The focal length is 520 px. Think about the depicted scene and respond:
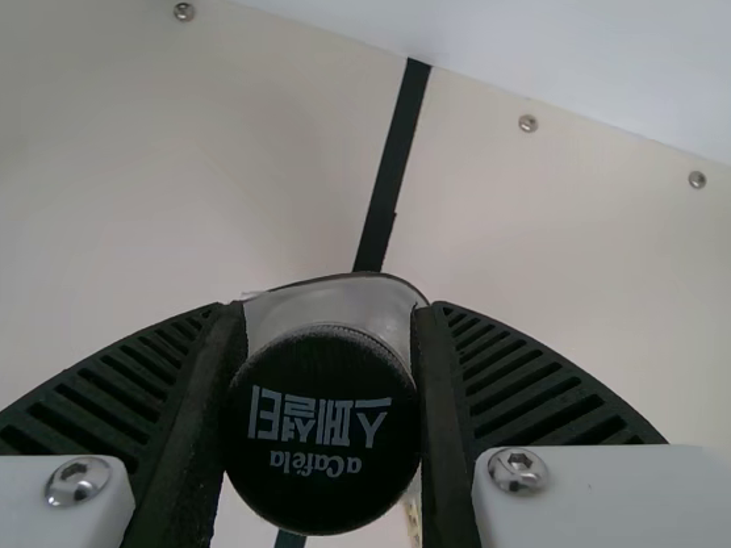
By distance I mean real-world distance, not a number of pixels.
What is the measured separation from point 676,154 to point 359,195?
0.249 meters

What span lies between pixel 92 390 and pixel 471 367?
0.064 metres

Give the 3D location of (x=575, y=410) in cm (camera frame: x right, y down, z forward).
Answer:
(3.3, 2.1, 8.0)

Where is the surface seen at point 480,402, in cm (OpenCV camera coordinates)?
(1.9, 2.1, 8.3)

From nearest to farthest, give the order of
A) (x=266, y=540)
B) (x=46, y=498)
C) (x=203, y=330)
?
(x=46, y=498), (x=203, y=330), (x=266, y=540)

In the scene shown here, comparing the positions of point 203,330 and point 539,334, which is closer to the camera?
point 203,330

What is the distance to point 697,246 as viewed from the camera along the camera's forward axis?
1.266ft

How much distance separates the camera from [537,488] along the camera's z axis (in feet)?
0.203

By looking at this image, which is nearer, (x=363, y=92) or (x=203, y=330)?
(x=203, y=330)

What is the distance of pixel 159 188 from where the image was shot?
0.339 m

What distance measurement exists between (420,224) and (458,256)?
35 mm

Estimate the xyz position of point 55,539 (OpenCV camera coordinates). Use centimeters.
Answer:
(-3.4, 2.9, 5.6)

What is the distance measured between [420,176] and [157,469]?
0.315 meters

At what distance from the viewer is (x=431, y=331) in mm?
104

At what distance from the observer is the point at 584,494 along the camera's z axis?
61 mm

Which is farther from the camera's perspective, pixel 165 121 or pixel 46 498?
pixel 165 121

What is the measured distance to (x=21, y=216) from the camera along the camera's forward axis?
32.5 cm

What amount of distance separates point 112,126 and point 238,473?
316 millimetres

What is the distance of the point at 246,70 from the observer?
359 millimetres

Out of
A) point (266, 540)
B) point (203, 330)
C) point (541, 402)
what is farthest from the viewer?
point (266, 540)

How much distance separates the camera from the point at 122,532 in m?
0.062

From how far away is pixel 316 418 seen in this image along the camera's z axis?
0.093 metres

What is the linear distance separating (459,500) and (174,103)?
1.141 feet
